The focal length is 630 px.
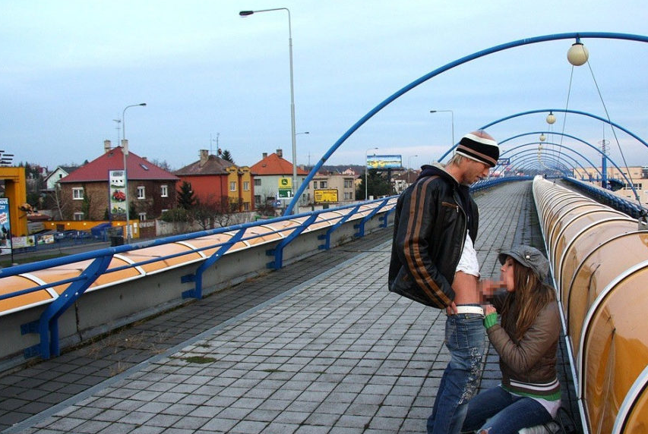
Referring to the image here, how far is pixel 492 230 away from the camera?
1776cm

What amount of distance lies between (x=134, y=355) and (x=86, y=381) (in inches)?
29.9

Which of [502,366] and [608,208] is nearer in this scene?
[502,366]

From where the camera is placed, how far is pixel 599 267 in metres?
3.59

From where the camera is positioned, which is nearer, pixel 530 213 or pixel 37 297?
pixel 37 297

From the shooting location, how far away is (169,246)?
807 cm

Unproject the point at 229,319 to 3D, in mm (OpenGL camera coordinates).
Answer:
(-1127, -1214, -7513)

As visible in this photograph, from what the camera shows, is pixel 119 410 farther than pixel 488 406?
Yes

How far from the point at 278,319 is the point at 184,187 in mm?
66361

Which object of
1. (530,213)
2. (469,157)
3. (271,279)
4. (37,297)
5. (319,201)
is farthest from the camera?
(319,201)

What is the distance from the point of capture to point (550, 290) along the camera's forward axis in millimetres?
3448

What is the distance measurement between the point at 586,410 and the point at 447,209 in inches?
47.8

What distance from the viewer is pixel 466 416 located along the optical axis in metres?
3.52

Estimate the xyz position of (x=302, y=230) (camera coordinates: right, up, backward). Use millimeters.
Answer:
(-399, -250, -11839)

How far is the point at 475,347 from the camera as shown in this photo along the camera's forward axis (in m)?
3.26

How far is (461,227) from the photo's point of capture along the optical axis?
124 inches

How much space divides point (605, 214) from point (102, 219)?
64.6 m

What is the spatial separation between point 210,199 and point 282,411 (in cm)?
7239

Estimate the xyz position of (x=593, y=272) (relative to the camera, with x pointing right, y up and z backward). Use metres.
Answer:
(1.57, -0.32, -3.63)

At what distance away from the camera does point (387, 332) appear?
22.0 ft

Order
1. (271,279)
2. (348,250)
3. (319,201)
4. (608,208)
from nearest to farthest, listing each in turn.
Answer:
(608,208), (271,279), (348,250), (319,201)

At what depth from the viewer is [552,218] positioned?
9.98 meters

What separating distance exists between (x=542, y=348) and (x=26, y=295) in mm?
4379
